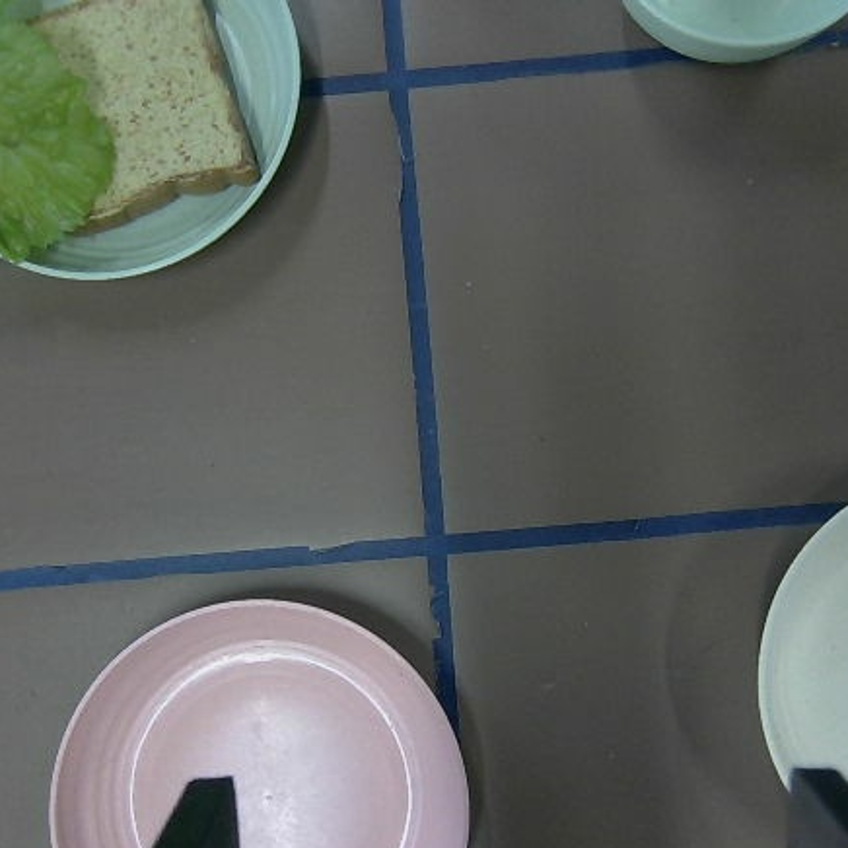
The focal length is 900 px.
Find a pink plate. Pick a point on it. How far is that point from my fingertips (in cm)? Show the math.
Where the fingertips would meet: pixel (507, 793), depth ≈ 16.0 cm
Pink plate: pixel (273, 695), depth ≈ 45.8 cm
Forward = object depth - fingertip depth = 45.8 - 16.0 = 29.8 cm
Right of the fingertips ≈ -9.6 cm
Down from the fingertips ≈ 5.7 cm
Straight-line distance = √(forward² + right² + down²) = √(29.8² + (-9.6)² + 5.7²) = 31.8 cm
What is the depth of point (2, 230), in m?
0.438
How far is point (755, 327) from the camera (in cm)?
45.8
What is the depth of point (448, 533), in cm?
45.9
